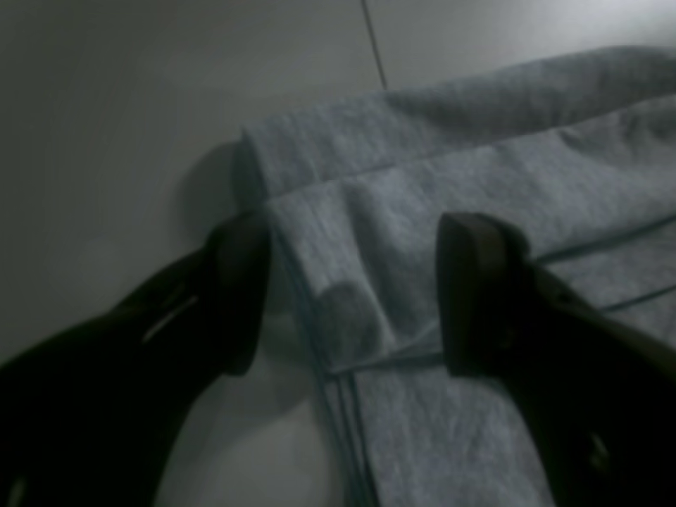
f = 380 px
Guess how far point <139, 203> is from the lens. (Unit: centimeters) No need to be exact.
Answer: 14
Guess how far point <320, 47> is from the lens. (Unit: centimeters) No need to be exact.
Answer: 15
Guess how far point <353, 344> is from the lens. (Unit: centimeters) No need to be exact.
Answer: 14
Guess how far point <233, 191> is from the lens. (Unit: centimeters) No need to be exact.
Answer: 15
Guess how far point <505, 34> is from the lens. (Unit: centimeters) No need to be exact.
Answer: 18
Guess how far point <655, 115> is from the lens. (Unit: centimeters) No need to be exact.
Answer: 18
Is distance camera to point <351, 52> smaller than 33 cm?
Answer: Yes
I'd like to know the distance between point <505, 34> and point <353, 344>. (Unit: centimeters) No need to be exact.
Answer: 16
